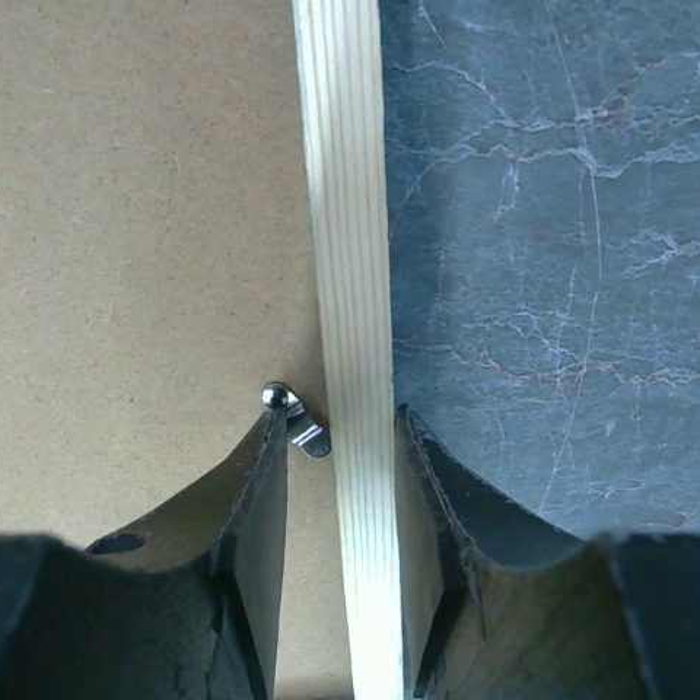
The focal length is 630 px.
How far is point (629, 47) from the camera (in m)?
0.127
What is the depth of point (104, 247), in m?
0.133
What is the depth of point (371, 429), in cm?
15.3
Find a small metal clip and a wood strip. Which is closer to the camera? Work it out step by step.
Small metal clip: at (308, 433), depth ≈ 15.6 cm
Wood strip: at (355, 171), depth ≈ 12.7 cm
Depths: 12.7 < 15.6
Closer to the camera: wood strip
